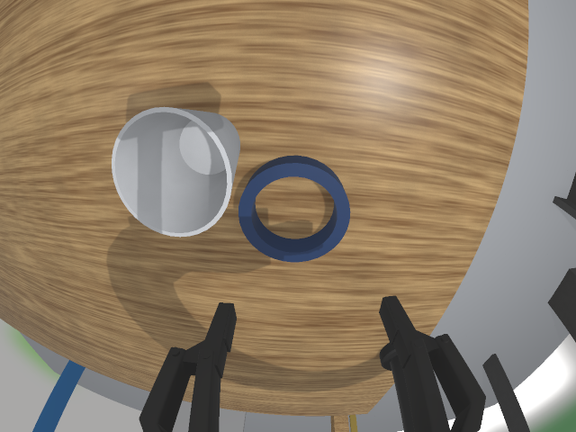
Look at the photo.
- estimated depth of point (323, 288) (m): 0.30
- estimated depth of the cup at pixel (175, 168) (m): 0.21
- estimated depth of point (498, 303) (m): 1.48
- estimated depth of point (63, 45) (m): 0.16
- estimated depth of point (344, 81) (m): 0.19
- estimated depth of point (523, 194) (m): 1.06
